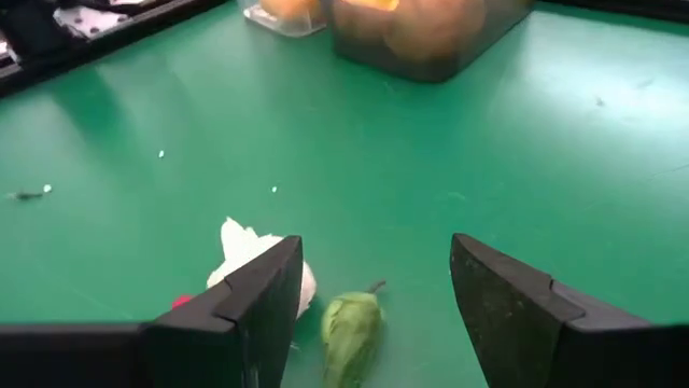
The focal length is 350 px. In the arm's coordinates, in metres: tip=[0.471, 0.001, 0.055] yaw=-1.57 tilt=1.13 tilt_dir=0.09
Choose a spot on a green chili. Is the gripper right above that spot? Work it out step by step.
Green chili: pixel (350, 326)
Going straight down, the gripper lands at: (394, 331)
Offset right in the picture ≈ -0.016 m
Offset up in the picture ≈ -0.004 m
Picture right, in the arm's axes = (cos(yaw), sin(yaw)) = (cos(-1.57), sin(-1.57)) = (0.001, -1.000)
Picture up, in the arm's axes = (-sin(yaw), cos(yaw)) = (1.000, 0.001)
Move = offset right × picture right + offset up × picture up = -0.016 × (0.001, -1.000) + (-0.004) × (1.000, 0.001) = (-0.004, 0.016) m
Target = tip + move = (0.471, 0.001) + (-0.004, 0.016) = (0.467, 0.017) m
Length of the move = √((-0.004)² + 0.016²) = 0.016 m
Lined up (within 0.02 m)? 0.016 < 0.02, so yes
